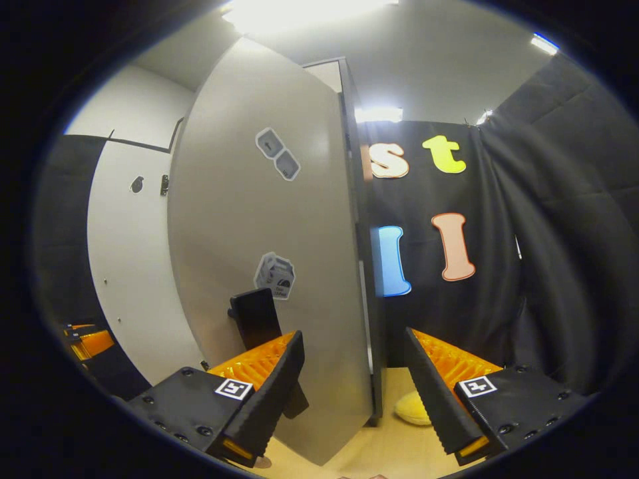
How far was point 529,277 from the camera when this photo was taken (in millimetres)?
523

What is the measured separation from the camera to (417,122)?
0.843 metres

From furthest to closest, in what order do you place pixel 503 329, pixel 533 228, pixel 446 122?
1. pixel 446 122
2. pixel 503 329
3. pixel 533 228

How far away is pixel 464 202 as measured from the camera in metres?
0.742

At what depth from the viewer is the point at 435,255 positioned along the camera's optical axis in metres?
0.727

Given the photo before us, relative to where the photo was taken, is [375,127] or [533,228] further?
[375,127]

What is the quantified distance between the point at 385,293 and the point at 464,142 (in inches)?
36.91

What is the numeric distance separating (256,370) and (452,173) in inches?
40.06

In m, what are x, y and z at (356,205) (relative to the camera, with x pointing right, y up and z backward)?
(0.054, 0.057, -0.306)

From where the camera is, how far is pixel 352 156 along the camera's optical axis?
299mm

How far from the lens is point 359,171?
29.7 cm

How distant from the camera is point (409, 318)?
2.360ft

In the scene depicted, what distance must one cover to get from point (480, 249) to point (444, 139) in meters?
0.637

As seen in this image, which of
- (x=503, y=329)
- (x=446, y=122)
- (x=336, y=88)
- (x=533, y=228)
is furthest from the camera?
(x=446, y=122)

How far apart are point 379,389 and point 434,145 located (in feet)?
3.543

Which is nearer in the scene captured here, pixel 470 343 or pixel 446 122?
pixel 470 343

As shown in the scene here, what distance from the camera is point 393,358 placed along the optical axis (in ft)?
2.371

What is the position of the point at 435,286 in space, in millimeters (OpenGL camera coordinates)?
(445, -208, -712)

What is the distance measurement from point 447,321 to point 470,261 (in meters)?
0.300

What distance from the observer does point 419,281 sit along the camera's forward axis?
0.724m

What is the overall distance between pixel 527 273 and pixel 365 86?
1844mm

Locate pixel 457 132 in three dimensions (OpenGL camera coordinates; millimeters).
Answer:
(687, 649, -798)
